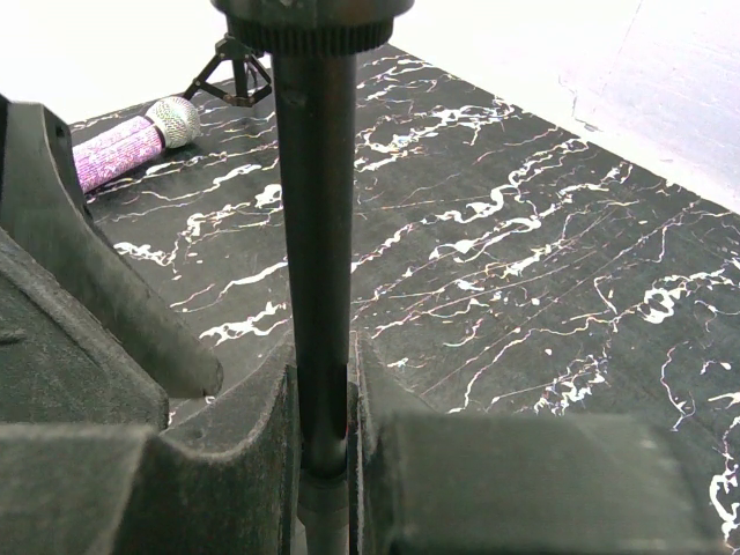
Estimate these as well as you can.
nearer the camera? pixel (214,88) or pixel (328,324) pixel (328,324)
When you look at this picture and think about how far things are from the camera, which would you say is nearer, pixel (485,312) or pixel (737,254)? pixel (485,312)
Pixel (250,335) is how far from the camera in inches? 14.1
Given pixel (592,224) and pixel (96,287), return the one farther from the camera. pixel (592,224)
